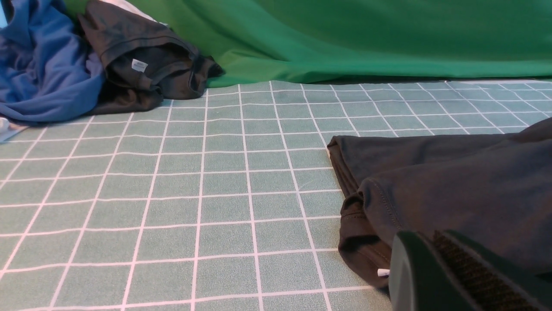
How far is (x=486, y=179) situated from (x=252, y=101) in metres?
0.317

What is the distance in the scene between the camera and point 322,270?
11.89 inches

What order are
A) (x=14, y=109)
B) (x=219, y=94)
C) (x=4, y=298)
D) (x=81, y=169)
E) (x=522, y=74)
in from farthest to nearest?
(x=522, y=74) > (x=219, y=94) > (x=14, y=109) > (x=81, y=169) > (x=4, y=298)

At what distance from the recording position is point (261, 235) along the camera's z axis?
1.084ft

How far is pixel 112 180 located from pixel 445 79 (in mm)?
523

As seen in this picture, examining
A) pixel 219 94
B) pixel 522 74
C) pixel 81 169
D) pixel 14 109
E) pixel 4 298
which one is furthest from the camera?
pixel 522 74

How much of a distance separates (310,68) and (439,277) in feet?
1.752

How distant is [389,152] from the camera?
1.427 feet

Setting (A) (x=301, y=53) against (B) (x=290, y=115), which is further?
(A) (x=301, y=53)

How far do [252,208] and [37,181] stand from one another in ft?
0.700

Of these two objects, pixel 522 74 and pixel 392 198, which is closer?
pixel 392 198

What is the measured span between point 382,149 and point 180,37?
332 mm

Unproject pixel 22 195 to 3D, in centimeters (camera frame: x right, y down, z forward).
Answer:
(-23.8, 3.3, 36.5)

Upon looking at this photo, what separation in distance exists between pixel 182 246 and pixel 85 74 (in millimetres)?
290

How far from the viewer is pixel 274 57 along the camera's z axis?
60.9 cm

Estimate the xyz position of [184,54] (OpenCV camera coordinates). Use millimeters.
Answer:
(-134, -153, 565)

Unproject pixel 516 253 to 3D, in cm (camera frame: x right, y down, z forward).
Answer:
(16.6, 6.5, 27.2)

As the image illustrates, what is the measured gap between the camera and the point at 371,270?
29.4cm

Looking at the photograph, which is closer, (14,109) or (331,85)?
(14,109)

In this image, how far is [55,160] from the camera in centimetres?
41.5

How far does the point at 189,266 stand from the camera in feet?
0.989

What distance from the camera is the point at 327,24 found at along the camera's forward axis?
0.605 metres

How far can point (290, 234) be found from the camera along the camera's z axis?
0.332 m
